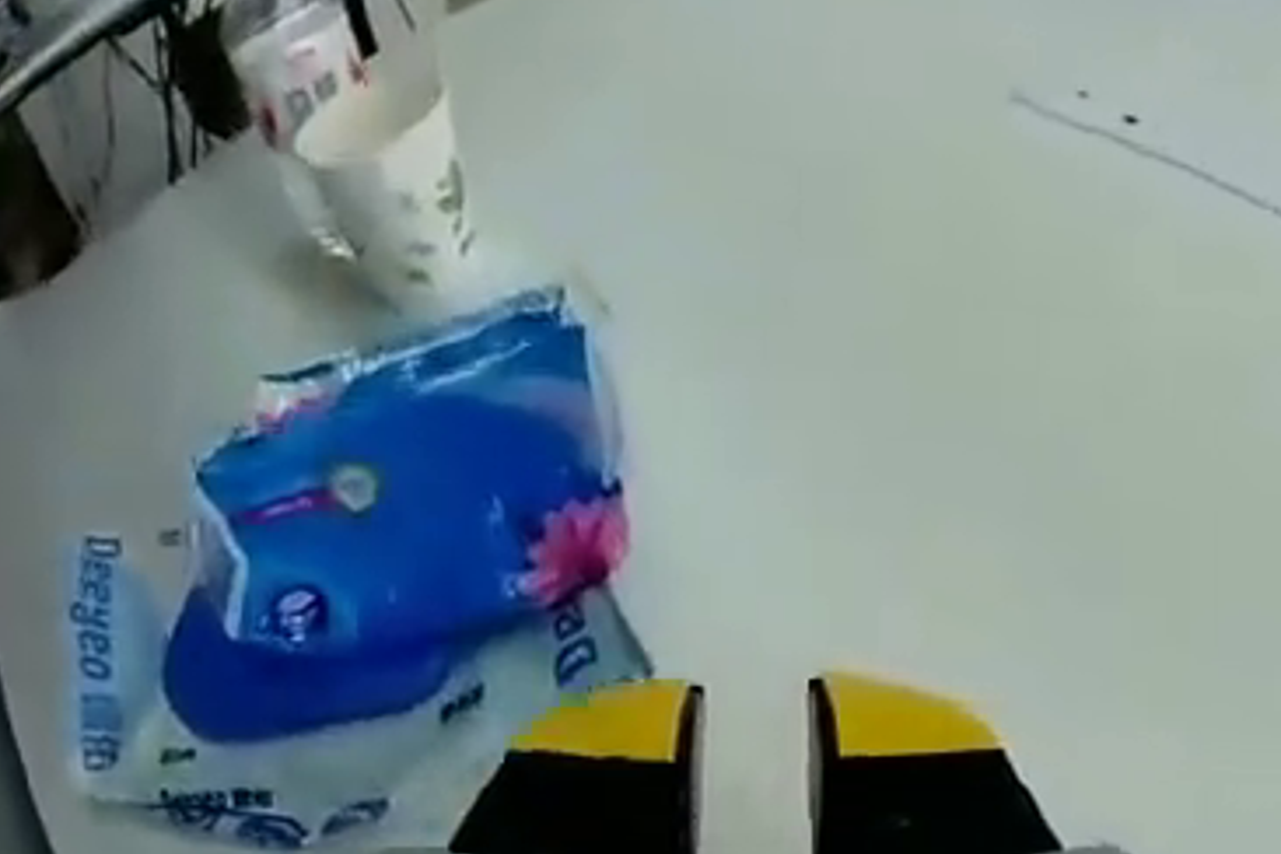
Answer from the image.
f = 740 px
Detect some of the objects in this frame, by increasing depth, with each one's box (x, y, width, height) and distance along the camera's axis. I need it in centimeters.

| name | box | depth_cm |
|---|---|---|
| blue wet wipes package | [66, 532, 585, 318] | 16.2 |
| blue wet wipes package | [164, 290, 462, 445] | 19.3 |
| white paper cup | [290, 60, 196, 252] | 23.8 |

